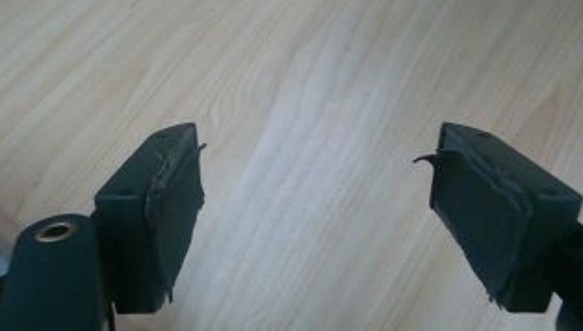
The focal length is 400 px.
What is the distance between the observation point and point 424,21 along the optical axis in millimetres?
243

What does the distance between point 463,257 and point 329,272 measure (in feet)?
0.189

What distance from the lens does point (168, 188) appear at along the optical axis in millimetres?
84

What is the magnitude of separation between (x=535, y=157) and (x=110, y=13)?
31.6 centimetres

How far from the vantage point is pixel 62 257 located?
0.064m

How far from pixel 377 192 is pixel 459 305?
60 mm

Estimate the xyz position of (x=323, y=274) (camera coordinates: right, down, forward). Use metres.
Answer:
(0.015, 0.049, 0.182)

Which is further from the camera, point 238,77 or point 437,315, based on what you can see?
point 238,77

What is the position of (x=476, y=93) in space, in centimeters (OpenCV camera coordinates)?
(9.7, -3.7, 21.0)

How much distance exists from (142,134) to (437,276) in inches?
7.26

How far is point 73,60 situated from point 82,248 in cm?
28.5

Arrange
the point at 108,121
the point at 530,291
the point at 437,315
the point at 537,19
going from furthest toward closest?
the point at 108,121
the point at 537,19
the point at 437,315
the point at 530,291

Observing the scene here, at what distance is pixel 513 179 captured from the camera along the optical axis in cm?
7.6

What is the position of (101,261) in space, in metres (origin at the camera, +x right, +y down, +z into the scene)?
(-0.032, 0.016, 0.067)

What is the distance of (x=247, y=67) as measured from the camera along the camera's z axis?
0.841ft

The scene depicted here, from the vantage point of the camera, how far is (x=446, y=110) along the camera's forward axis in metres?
0.210

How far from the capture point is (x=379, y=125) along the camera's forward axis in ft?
0.703

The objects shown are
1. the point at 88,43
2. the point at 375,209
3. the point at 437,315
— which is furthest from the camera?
the point at 88,43

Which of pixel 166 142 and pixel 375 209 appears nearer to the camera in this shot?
pixel 166 142

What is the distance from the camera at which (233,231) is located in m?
0.202

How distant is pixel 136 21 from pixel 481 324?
30.1 cm

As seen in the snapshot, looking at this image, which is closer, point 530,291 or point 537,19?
point 530,291

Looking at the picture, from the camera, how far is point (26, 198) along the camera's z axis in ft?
0.798
